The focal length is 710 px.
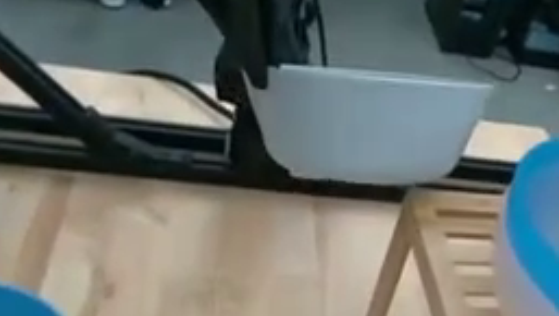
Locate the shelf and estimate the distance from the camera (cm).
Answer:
(473, 312), 39.9 cm

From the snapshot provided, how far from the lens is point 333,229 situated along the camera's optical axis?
0.695m

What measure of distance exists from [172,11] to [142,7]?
0.389ft

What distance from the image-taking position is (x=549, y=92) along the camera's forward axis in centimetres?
285.9

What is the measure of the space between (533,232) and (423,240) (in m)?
0.118

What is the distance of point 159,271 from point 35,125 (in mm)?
226

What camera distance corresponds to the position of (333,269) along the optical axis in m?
0.652

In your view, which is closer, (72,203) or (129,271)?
(129,271)

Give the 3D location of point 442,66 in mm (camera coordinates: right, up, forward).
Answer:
(676, 372, 2897)

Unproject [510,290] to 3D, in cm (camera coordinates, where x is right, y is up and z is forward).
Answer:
(12.1, -6.9, 35.3)

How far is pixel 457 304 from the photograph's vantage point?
0.404 metres

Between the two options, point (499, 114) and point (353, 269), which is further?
point (499, 114)

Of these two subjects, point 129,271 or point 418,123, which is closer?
point 418,123

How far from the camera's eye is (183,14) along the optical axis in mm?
2972

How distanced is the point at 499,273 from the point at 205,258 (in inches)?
12.99

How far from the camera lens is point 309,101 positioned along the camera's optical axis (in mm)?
417

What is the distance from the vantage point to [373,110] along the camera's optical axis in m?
0.411

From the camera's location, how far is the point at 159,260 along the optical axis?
2.073 ft
